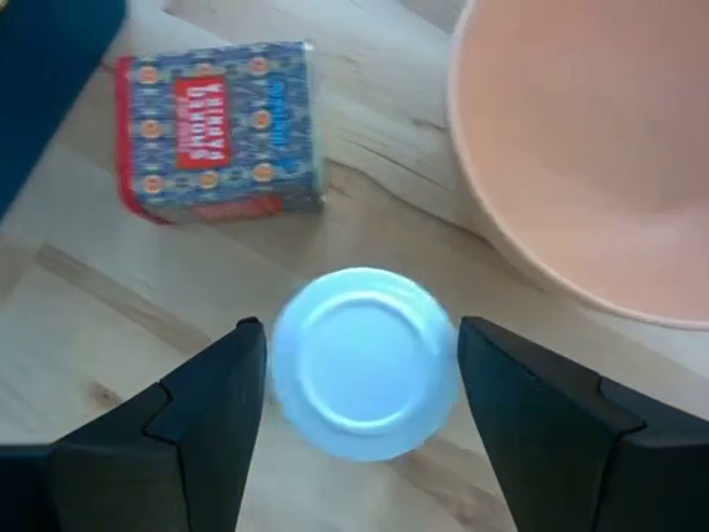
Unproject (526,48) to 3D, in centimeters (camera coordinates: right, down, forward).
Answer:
(6.8, -8.7, 19.4)

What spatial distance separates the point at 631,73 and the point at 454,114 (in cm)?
10.9

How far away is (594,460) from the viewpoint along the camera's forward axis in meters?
0.064

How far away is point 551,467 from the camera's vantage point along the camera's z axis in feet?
0.242

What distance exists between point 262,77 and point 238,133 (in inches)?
0.96

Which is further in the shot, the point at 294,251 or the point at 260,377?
the point at 294,251

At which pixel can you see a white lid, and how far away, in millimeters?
(364,362), 112 millimeters

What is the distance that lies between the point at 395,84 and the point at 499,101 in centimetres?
6.1

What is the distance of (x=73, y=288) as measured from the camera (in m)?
0.221

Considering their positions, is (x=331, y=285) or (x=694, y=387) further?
(x=694, y=387)

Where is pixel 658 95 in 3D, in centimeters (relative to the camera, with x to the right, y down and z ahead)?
(12.8, -7.2, 21.0)

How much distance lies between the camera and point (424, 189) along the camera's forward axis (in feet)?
0.749

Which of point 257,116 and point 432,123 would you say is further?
point 432,123

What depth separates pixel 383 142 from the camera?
0.232 m

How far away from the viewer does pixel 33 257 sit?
22.3 centimetres

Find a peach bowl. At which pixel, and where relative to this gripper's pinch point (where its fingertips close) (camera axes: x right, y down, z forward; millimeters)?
(638, 148), offset (121, -70, 109)

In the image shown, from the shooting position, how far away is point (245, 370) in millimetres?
85

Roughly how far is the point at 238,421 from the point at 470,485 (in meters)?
0.160

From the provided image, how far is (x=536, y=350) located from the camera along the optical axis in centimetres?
8.8

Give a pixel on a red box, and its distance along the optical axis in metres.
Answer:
(219, 132), 0.187 metres
